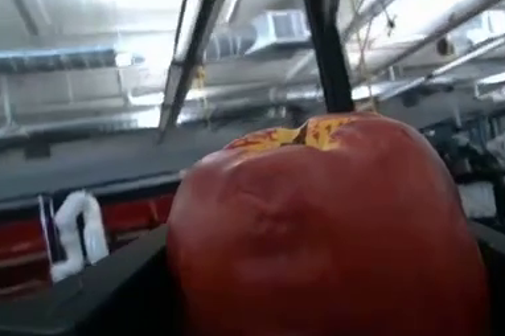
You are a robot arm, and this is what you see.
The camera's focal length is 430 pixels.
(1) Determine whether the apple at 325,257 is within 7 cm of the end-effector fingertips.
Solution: yep
